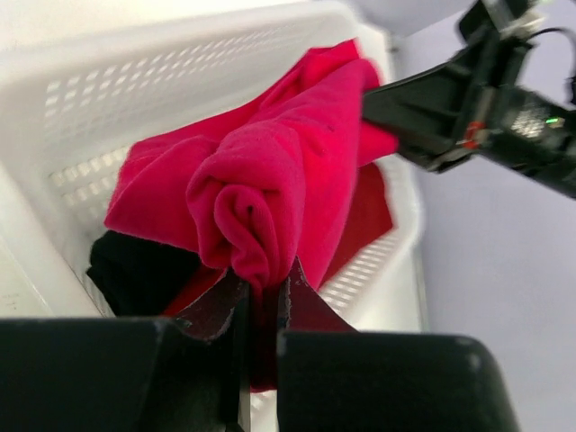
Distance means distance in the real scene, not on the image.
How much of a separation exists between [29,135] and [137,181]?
0.11m

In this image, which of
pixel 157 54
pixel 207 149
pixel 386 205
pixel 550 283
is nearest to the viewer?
pixel 207 149

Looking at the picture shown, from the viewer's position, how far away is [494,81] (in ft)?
0.82

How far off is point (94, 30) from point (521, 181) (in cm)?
59.6

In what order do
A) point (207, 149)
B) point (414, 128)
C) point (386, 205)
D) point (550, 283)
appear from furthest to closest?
point (550, 283), point (386, 205), point (414, 128), point (207, 149)

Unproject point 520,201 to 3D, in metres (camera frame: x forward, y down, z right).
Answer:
(0.552, -0.027, 0.370)

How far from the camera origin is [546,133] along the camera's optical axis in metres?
0.24

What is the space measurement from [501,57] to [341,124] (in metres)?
0.16

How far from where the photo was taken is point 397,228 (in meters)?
0.41

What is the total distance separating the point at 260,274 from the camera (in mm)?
109

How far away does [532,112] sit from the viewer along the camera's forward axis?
0.803 feet

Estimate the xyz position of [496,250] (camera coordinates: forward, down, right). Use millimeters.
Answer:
(586, 54, 352)

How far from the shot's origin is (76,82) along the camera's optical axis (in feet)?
0.59

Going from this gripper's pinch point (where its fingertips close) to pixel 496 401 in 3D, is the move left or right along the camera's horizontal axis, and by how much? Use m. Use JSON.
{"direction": "right", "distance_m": 0.024}

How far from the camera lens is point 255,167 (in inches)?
4.31

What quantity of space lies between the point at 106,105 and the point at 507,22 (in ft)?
0.99

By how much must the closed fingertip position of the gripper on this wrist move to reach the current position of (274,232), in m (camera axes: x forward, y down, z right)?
(-0.041, -0.013, 0.002)

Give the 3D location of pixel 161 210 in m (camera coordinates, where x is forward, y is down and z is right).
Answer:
(0.136, -0.003, -0.048)

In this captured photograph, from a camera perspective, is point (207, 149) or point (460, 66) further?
point (460, 66)

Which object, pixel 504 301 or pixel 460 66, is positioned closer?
pixel 460 66

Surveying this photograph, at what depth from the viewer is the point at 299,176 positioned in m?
0.13

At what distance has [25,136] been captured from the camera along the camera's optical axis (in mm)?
194

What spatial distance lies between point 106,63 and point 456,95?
0.23 metres

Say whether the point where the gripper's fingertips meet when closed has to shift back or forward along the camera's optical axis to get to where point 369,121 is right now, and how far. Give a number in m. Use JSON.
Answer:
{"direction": "forward", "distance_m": 0.103}

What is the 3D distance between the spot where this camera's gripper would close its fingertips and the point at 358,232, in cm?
23.7

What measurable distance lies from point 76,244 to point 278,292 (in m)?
0.21

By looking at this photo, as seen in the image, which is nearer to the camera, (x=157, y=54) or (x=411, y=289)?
(x=157, y=54)
